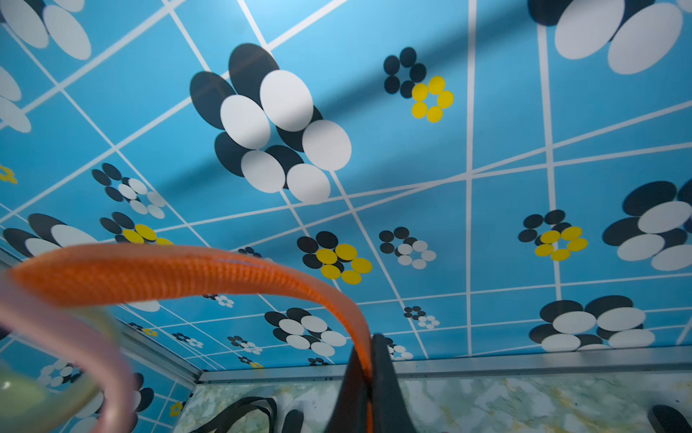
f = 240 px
Does the camera see the surface at (196, 43) at a greater distance than the surface at (522, 186)? (yes/no)
=> No.
Compute the depth of the surface at (590, 401) in camera coordinates. Use a full sentence.
=> The surface at (590, 401) is at a depth of 34.5 cm.
Let me know the depth of the surface at (565, 401). Use a full sentence.
=> The range from the camera to the surface at (565, 401) is 35.4 cm.
Looking at this photo, would you say the surface at (549, 123) is nearer to the camera than the surface at (449, 307)? (yes/no)
=> Yes.
distance the surface at (400, 92) and the surface at (590, 401)
Use a full sentence.
=> The real-world distance between the surface at (400, 92) and the surface at (590, 401) is approximately 47.6 cm.
How far does the camera sit from the surface at (400, 92)? Use a full sentence.
=> The image puts the surface at (400, 92) at a depth of 22.3 cm.
